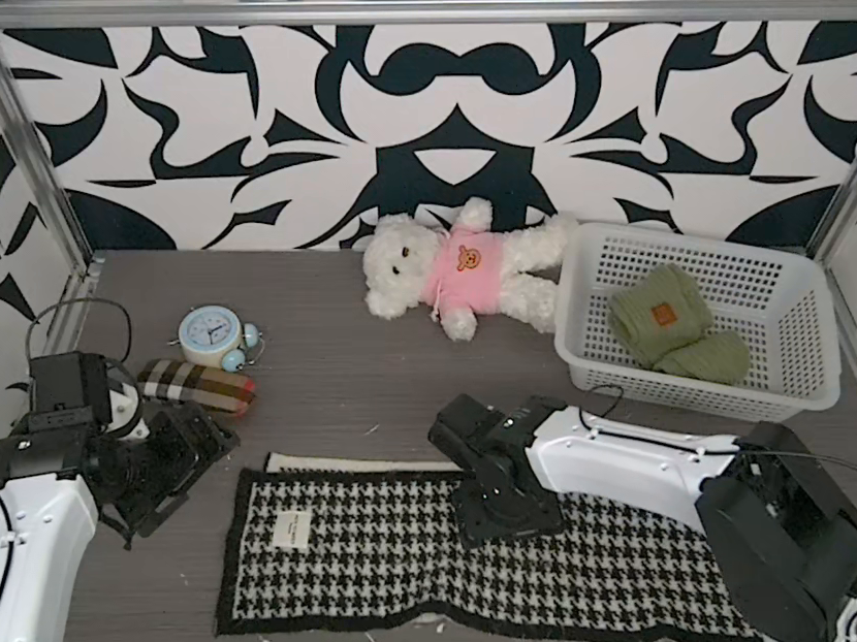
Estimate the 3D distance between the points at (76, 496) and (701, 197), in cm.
98.5
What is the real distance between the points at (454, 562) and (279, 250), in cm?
58.1
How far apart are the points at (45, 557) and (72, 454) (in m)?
0.088
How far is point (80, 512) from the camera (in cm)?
54.6
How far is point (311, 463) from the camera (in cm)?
98.8
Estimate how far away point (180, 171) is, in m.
1.148
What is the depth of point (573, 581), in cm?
88.4
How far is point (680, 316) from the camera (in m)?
1.045
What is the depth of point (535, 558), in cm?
90.5
